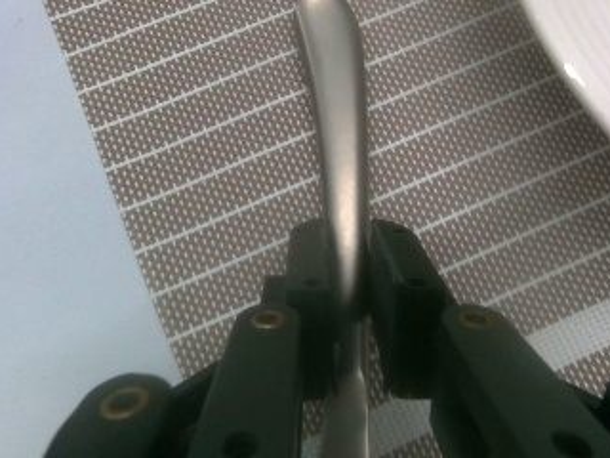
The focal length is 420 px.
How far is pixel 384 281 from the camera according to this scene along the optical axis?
0.081 m

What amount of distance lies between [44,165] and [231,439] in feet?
0.341

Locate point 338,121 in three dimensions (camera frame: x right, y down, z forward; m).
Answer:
(0.008, -0.027, 0.102)

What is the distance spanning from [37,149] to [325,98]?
0.274ft

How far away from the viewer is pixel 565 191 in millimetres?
115

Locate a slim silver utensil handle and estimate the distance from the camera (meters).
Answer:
(338, 115), 0.102 meters

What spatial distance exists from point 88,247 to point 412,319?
0.089 metres

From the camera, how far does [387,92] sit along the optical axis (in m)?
0.120

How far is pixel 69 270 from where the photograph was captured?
11.3cm

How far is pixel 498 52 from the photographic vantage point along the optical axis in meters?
0.121

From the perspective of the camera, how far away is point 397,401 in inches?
3.80

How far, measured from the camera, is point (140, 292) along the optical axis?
0.368 feet

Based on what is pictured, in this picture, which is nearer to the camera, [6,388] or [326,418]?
[326,418]

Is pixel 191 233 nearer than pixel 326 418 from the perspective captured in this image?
No

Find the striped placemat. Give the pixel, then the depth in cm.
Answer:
(220, 161), 11.7 cm

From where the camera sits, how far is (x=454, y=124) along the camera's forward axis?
0.387 ft

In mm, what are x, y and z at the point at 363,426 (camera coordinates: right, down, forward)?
(13, 43, 89)

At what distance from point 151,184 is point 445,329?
0.087m
